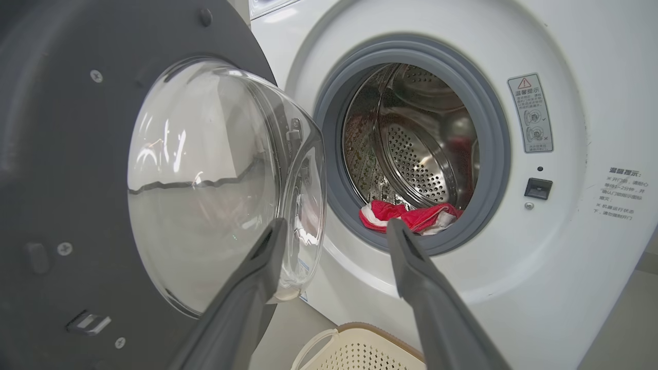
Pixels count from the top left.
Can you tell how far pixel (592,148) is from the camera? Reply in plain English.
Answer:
Somewhere near 21.9 cm.
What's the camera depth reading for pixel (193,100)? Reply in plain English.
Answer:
I'd estimate 22.4 cm.
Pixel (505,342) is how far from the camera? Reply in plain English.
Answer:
It's about 33.0 cm away.
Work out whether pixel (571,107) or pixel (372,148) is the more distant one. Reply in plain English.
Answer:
Pixel (372,148) is deeper.
